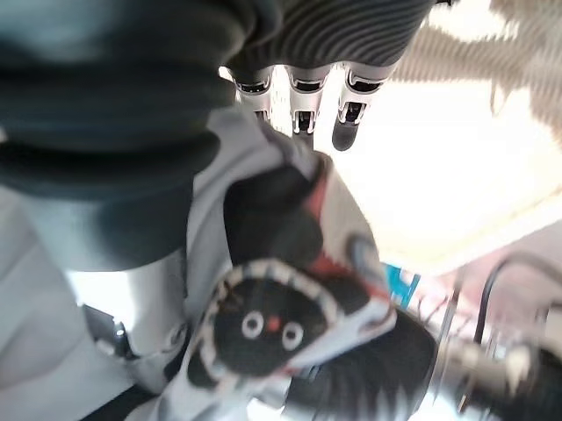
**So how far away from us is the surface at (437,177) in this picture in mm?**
339

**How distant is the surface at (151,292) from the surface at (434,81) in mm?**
295

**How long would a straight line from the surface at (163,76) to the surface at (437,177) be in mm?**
370

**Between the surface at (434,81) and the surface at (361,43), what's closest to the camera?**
surface at (361,43)

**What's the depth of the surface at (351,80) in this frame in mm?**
111

